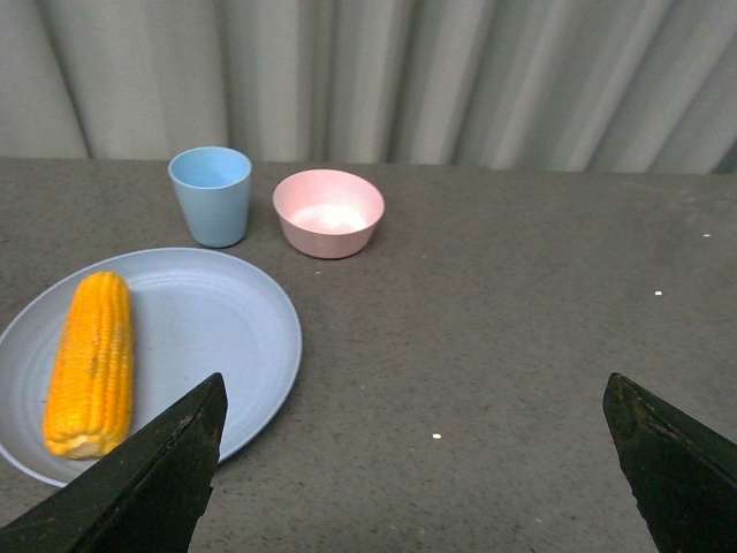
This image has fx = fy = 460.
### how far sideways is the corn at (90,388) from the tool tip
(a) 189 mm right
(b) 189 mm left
(b) 189 mm left

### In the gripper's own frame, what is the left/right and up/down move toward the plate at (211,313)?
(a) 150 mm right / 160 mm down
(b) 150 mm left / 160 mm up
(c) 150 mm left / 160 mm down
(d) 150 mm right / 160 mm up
(c) 150 mm left / 160 mm down

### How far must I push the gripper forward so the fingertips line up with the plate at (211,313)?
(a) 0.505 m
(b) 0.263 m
(b) 0.263 m

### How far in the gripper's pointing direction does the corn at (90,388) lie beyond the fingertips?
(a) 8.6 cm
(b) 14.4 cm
(b) 14.4 cm

